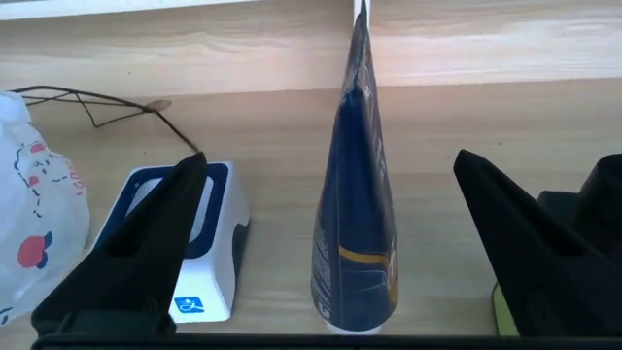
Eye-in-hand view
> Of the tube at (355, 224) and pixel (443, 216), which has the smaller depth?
the tube at (355, 224)
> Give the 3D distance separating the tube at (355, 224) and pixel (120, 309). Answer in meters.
roughly 0.084 meters
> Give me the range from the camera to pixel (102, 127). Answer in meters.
roughly 0.482 meters
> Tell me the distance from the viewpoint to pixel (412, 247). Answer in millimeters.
roughly 270 millimeters
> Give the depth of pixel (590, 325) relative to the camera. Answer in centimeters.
roughly 6.3 centimeters
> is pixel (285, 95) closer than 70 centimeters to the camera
yes
